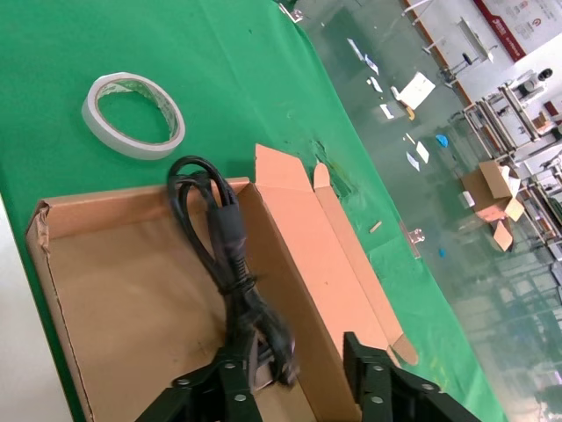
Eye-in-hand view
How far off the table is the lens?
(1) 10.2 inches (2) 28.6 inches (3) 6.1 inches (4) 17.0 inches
(1)
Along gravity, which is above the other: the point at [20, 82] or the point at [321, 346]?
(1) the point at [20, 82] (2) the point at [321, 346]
(2)
